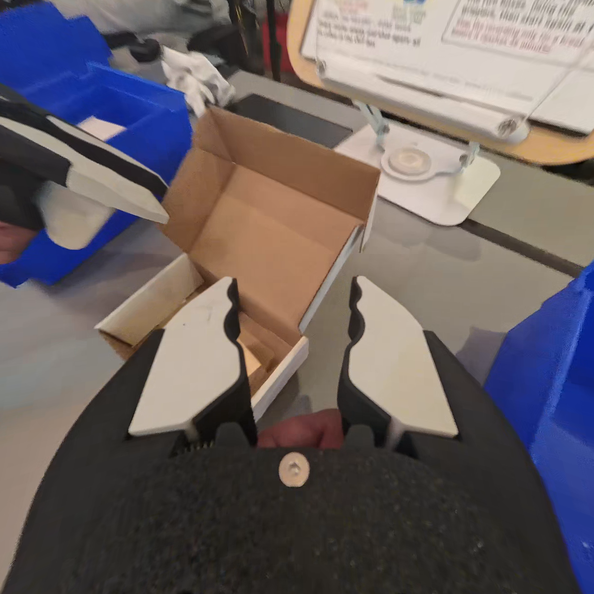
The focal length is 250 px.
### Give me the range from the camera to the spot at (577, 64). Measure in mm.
181 mm.

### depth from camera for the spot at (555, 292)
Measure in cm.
Looks like 27.2 cm.

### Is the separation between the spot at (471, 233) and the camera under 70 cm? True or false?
True

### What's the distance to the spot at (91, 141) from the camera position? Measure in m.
Looks like 0.191 m.

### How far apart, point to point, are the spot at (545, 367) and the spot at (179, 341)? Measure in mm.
Straight line: 203 mm.

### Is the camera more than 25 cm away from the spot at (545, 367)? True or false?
False

